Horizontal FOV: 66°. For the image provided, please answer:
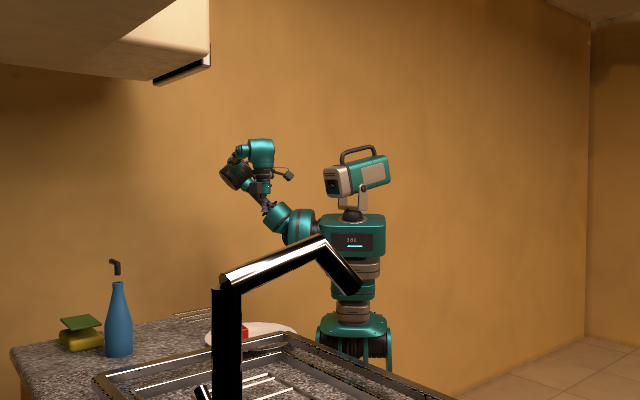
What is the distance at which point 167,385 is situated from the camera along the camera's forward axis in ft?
3.530

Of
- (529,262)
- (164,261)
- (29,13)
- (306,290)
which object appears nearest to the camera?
(29,13)

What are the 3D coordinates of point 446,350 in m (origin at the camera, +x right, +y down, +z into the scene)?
(0.785, 0.934, 3.085)

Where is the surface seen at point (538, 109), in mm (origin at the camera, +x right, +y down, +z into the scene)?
(1628, -674, 3701)

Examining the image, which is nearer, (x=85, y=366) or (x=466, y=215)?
(x=85, y=366)

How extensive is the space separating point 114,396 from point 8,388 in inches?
37.03

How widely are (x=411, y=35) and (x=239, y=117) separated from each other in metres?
1.228

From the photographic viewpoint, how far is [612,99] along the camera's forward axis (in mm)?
4124

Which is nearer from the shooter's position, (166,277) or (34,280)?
(34,280)

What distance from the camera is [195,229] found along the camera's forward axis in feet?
6.575

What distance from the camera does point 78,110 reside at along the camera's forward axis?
171.6cm

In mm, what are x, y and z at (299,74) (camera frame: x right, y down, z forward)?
(-95, -582, 2305)

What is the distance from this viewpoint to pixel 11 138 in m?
1.594

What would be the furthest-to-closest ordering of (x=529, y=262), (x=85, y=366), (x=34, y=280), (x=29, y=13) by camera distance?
(x=529, y=262) → (x=34, y=280) → (x=85, y=366) → (x=29, y=13)

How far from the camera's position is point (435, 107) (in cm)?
293.9

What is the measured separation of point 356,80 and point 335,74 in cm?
14.2

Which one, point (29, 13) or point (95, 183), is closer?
point (29, 13)

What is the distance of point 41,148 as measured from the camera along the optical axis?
1.649m

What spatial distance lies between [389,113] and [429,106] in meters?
0.346

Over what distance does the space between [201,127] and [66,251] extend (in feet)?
2.235

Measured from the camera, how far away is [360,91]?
2553 mm

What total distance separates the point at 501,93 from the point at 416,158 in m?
0.993

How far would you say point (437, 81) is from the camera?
294.3cm
